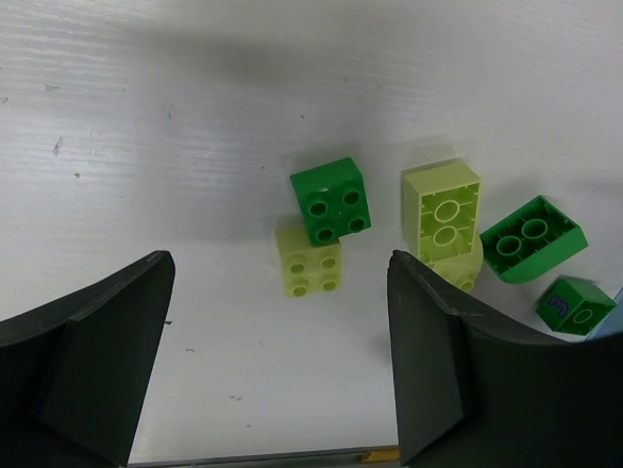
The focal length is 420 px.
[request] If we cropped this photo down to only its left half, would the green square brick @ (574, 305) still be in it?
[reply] no
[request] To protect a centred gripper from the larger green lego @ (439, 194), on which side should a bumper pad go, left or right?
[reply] right
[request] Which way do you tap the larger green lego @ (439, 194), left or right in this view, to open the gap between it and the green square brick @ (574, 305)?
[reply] left
